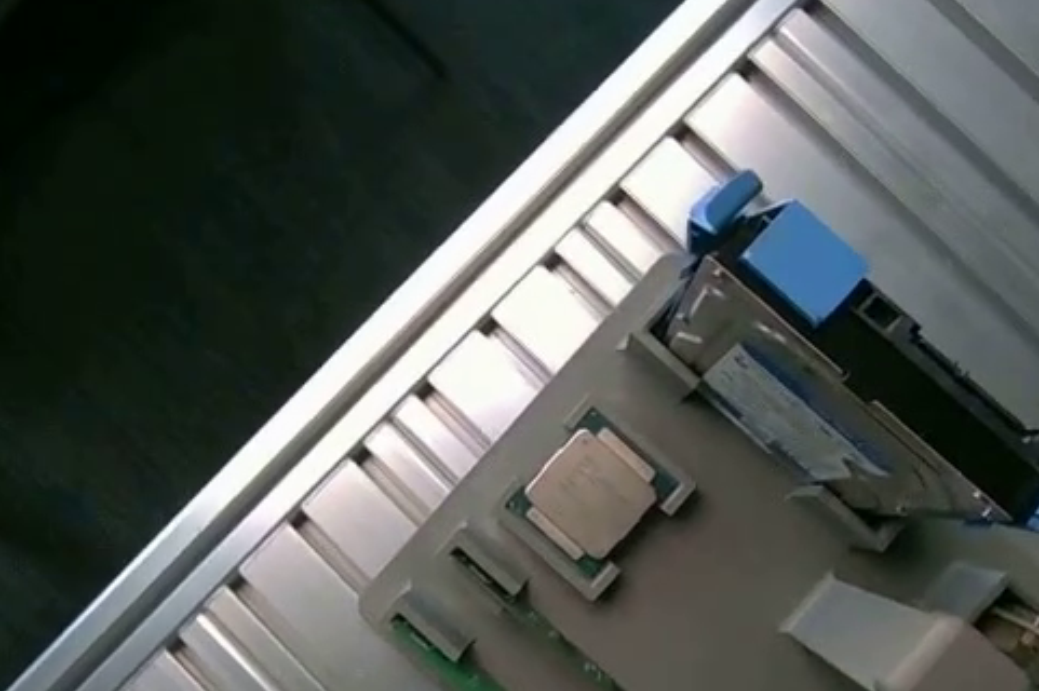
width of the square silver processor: 4.5 cm
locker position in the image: not found
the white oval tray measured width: not found
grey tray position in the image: column 720, row 607
